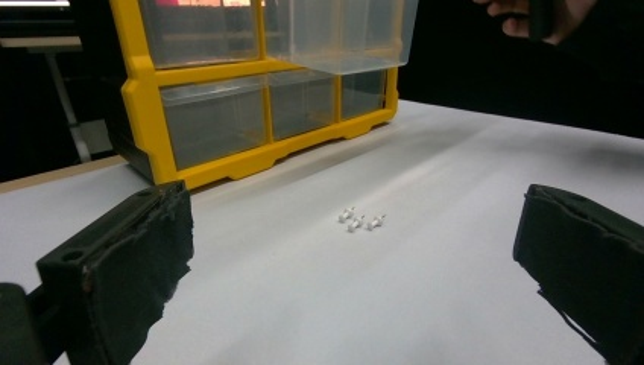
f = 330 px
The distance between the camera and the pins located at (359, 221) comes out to 284 millimeters.
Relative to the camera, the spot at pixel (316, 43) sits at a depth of 306 millimeters.
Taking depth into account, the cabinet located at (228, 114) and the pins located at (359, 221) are 178 millimeters apart.
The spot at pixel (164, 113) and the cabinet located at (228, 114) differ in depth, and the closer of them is the spot at pixel (164, 113).
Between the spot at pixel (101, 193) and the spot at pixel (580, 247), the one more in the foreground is the spot at pixel (580, 247).
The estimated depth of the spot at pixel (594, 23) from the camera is 354 millimeters.
